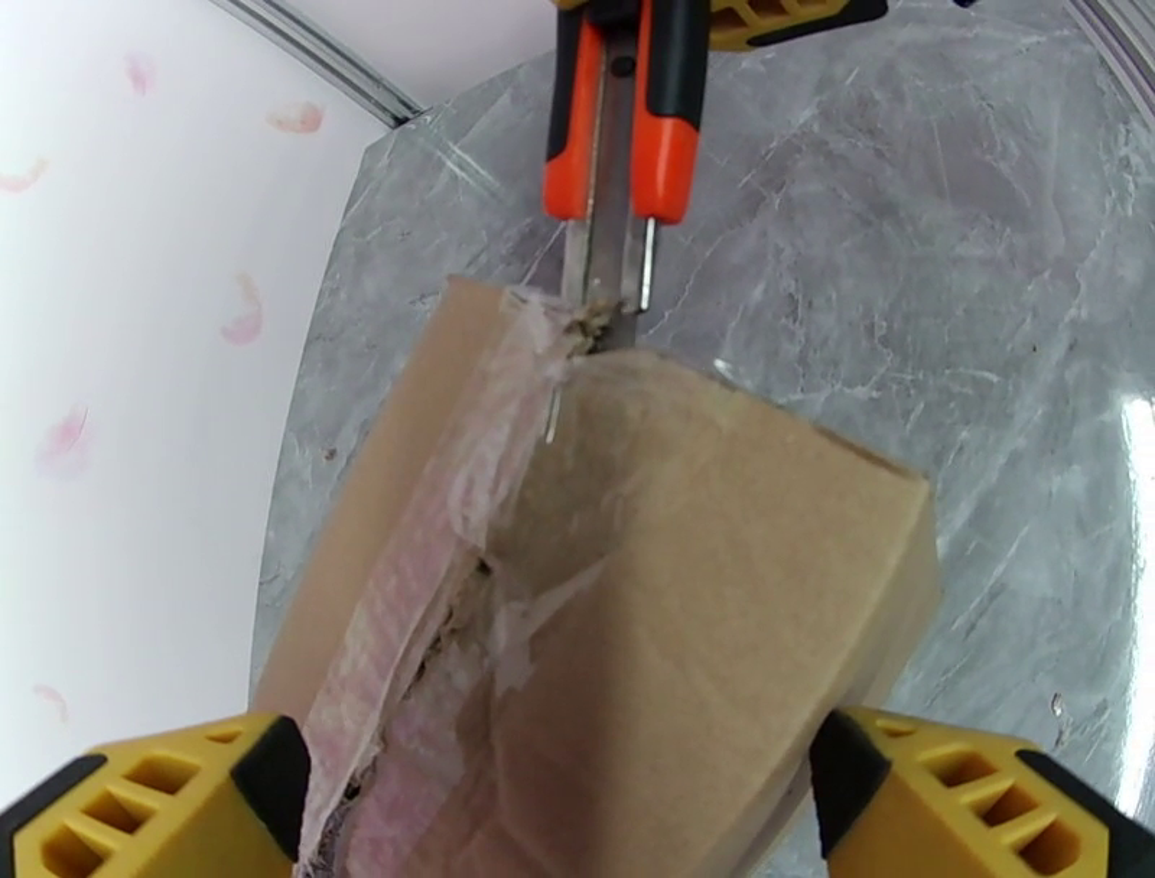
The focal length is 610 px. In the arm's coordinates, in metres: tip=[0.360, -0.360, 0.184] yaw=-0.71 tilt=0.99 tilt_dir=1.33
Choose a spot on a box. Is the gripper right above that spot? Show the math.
Box: at (693, 578)
Going straight down, the gripper lands at: (802, 690)
Offset right in the picture ≈ 0.019 m (measured in the arm's xy plane; from this camera angle, the point appears left of the landing spot)
Offset up in the picture ≈ 0.027 m
Picture right, in the arm's axes = (cos(yaw), sin(yaw)) = (cos(-0.71), sin(-0.71)) = (0.758, -0.652)
Picture up, in the arm's axes = (-sin(yaw), cos(yaw)) = (0.652, 0.758)
Move = offset right · picture right + offset up · picture up = 0.019 · (0.758, -0.652) + 0.027 · (0.652, 0.758) = (0.032, 0.008) m
Target = tip + move = (0.360, -0.360) + (0.032, 0.008) = (0.392, -0.352) m
Length of the move = √(0.032² + 0.008²) = 0.033 m
Lined up (within 0.02 m)? 0.033 ≥ 0.02, so no
